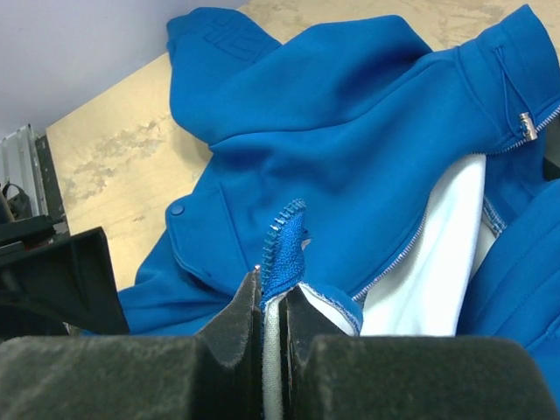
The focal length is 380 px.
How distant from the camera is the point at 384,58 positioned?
0.42 metres

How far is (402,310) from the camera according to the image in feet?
1.07

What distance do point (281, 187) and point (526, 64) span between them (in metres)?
0.25

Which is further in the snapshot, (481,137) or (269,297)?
(481,137)

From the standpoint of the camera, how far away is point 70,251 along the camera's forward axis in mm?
253

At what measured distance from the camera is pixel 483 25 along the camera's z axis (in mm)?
526

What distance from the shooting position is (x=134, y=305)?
36.0cm

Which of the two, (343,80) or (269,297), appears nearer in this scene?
(269,297)

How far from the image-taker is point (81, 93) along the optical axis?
0.71 m

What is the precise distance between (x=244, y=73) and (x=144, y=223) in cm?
22.3

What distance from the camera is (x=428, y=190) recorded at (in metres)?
0.35

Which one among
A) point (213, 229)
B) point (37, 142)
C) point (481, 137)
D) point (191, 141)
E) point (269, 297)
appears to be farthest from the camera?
point (37, 142)

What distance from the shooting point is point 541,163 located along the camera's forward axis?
0.35 metres

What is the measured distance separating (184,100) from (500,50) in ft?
1.24

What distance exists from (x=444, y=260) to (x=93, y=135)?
0.57m

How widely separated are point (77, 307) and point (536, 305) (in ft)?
1.11

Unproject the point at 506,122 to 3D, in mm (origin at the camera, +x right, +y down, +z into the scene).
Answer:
(204, -79, 344)

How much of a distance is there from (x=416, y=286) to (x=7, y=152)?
2.318 ft

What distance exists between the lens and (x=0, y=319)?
0.28m

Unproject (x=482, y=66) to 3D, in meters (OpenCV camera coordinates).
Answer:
(0.186, -0.132, 0.350)

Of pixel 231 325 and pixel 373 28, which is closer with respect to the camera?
pixel 231 325

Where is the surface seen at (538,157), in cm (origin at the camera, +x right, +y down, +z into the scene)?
(24.0, -4.8, 35.2)

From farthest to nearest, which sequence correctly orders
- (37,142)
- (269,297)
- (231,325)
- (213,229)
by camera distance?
(37,142), (213,229), (269,297), (231,325)
